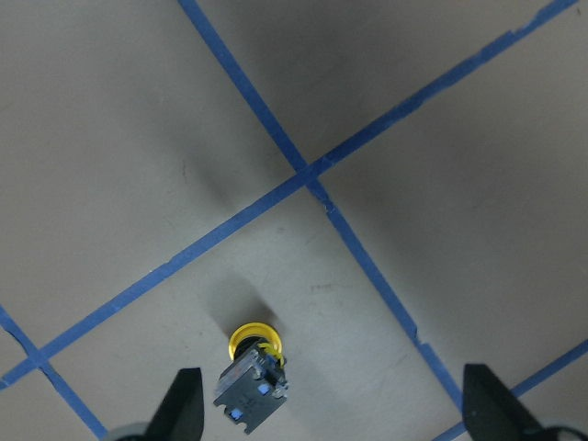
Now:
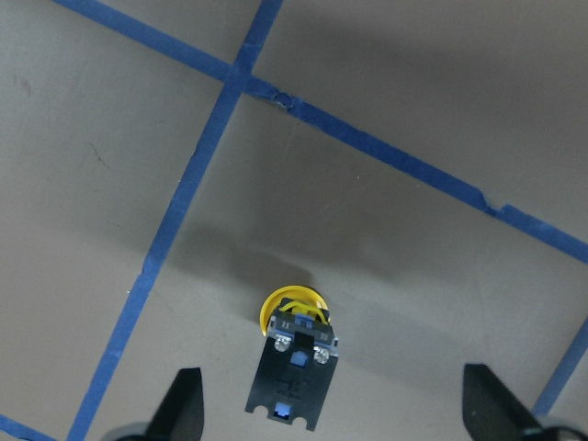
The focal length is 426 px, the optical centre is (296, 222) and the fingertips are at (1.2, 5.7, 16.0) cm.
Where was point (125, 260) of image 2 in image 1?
[161, 248]
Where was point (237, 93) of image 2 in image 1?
[301, 184]
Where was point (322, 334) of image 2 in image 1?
[280, 377]
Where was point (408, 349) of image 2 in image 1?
[317, 403]
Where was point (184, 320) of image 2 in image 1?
[178, 309]
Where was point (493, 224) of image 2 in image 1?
[413, 351]
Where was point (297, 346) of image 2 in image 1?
[265, 380]
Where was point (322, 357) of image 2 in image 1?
[277, 394]
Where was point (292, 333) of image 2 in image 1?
[265, 369]
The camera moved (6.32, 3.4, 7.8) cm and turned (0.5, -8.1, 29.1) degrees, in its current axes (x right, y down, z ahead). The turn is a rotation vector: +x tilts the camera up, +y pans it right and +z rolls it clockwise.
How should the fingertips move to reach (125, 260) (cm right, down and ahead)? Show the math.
Match in image 1: (161, 248)
Lens distortion: small
Corrected for the turn = (161, 248) rotated by (-0.5, 8.1, -29.1) degrees = (252, 297)
Shift in x = 252 - 125 = 127 px
Pixels from centre = 252 - 296 = -44 px
Depth = (focal length * move right - pixels from centre * move ahead) / shift = (426 * 6.32 - (-44) * 7.8) / 127 = (2692.32 - (-343.2)) / 127 = 3035.52 / 127 = 23.9 cm
Right of the camera = (x - centre x) * depth / focal length = (125 - 296) * 23.9 / 426 = -9.6 cm
Down from the camera = (y - centre y) * depth / focal length = (260 - 222) * 23.9 / 426 = 2.1 cm
Offset = (right, down, depth) - fingertips = (-9.6, 2.1, 23.9) - (1.2, 5.7, 16.0) = (-10.8, -3.6, 7.9) cm
Would the fingertips close on that exact spot? no
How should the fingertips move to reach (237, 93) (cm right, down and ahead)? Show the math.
Match in image 1: (301, 184)
Lens distortion: small
Corrected for the turn = (301, 184) rotated by (-0.5, 8.1, -29.1) degrees = (341, 175)
Shift in x = 341 - 237 = 104 px
Pixels from centre = 341 - 296 = 45 px
Depth = (focal length * move right - pixels from centre * move ahead) / shift = (426 * 6.32 - 45 * 7.8) / 104 = (2692.32 - 351) / 104 = 2341.32 / 104 = 22.5 cm
Right of the camera = (x - centre x) * depth / focal length = (237 - 296) * 22.5 / 426 = -3.1 cm
Down from the camera = (y - centre y) * depth / focal length = (93 - 222) * 22.5 / 426 = -6.8 cm
Offset = (right, down, depth) - fingertips = (-3.1, -6.8, 22.5) - (1.2, 5.7, 16.0) = (-4.3, -12.5, 6.5) cm
Would the fingertips close on that exact spot? no
